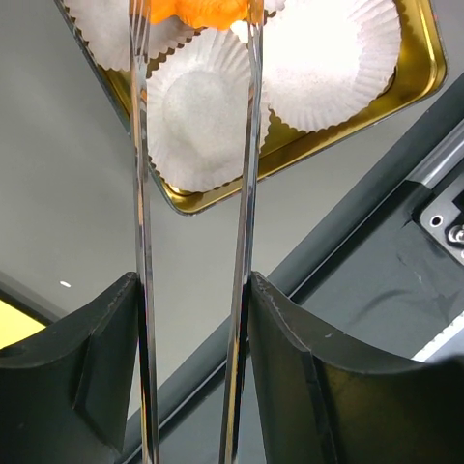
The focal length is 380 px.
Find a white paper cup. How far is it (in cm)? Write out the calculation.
Position in the image: (197, 91)
Edges: (191, 190), (202, 31)
Size in pixels = √((202 − 191)² + (190 − 31)²) = 159 px
True size ≈ 9.4 cm
Distance = focal length × true size / size in pixels = 380 × 9.4 / 159 = 22.5 cm
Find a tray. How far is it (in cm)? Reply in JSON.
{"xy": [420, 70], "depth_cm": 21.7}
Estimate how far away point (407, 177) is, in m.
0.292
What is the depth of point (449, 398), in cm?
3.6
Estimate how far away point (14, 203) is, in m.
0.263
